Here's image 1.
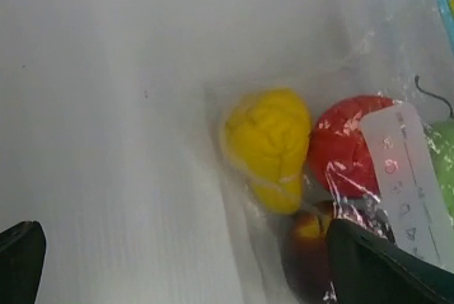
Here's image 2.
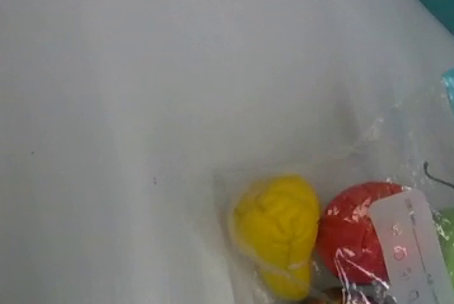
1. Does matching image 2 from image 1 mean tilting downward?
no
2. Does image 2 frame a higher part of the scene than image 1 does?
yes
